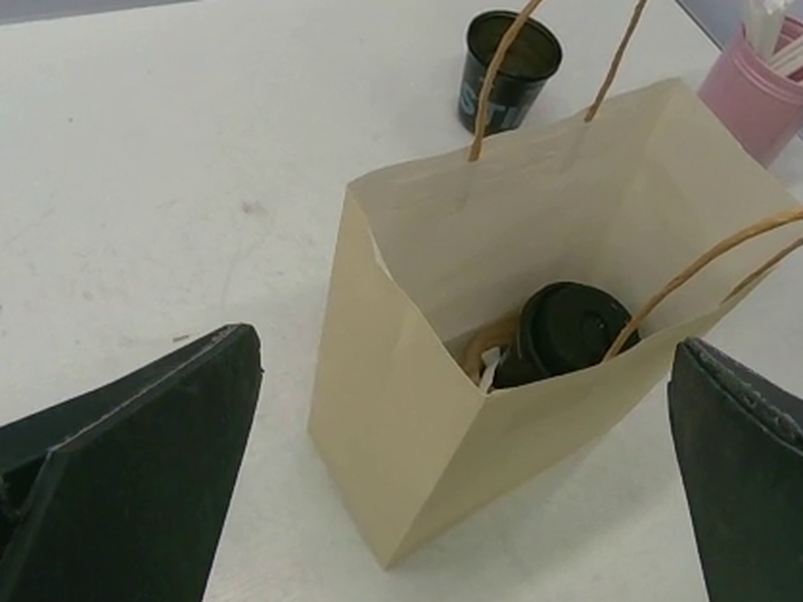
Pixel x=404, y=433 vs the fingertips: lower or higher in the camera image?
Lower
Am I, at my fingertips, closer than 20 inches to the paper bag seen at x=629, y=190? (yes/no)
Yes
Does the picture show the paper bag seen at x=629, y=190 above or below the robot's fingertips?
Above
